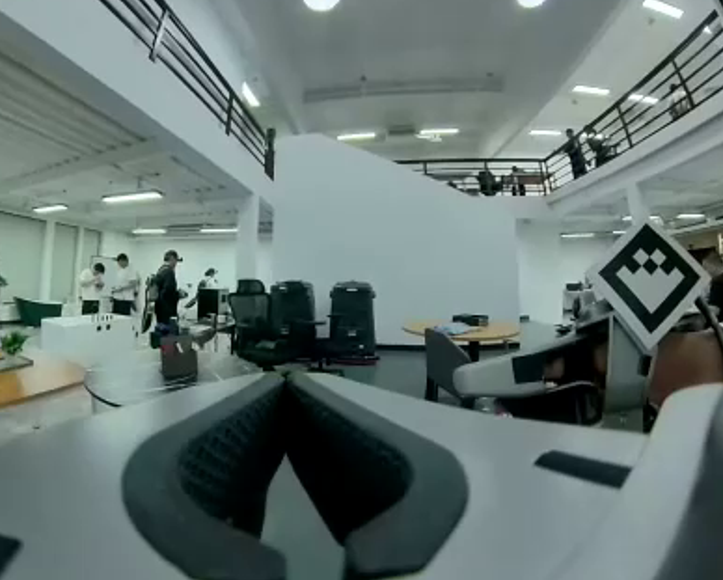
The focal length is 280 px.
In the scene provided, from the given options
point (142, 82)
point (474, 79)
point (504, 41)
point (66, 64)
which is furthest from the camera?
point (474, 79)

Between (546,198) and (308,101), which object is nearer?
(308,101)

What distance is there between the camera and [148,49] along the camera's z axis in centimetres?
140.9

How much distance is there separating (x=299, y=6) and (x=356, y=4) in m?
0.872

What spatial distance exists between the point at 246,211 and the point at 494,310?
167.97 inches

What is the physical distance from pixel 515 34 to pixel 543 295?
5456 millimetres

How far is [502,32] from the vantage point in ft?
11.698

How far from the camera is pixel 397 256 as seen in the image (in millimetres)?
4654

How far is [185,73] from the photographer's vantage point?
6.818 ft

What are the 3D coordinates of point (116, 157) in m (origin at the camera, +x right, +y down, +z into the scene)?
(-2.571, -1.365, 2.034)

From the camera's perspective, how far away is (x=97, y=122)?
144.1cm

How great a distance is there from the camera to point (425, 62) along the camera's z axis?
4283mm

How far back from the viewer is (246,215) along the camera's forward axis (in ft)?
12.456

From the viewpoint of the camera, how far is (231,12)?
8.031 ft

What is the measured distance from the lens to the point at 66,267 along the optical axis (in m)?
3.832

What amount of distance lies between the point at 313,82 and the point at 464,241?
13.343 ft

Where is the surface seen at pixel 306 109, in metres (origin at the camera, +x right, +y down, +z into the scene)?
(-1.039, -3.919, 5.246)

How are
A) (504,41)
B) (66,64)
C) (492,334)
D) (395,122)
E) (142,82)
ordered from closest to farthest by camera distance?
(66,64) → (142,82) → (492,334) → (504,41) → (395,122)

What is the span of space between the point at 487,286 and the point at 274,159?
4377mm

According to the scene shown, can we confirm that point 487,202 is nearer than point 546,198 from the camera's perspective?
Yes

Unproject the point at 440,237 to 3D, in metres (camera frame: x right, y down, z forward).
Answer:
(1.317, -0.825, 4.666)

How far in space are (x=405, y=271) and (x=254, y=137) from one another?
3327 mm

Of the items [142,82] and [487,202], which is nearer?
[142,82]
